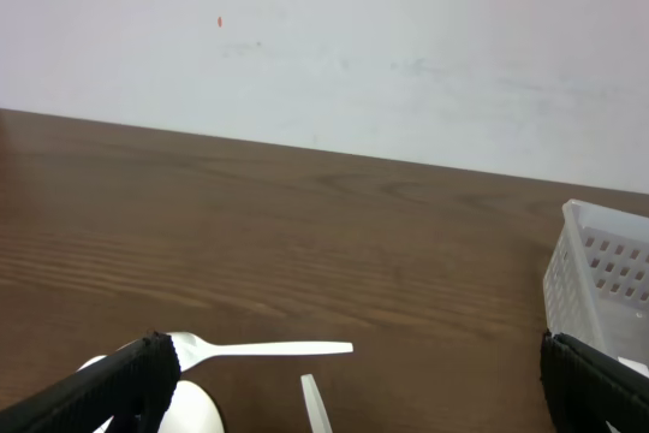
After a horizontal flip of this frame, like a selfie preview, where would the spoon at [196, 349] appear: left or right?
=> right
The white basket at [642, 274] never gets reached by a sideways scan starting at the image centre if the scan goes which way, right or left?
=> left
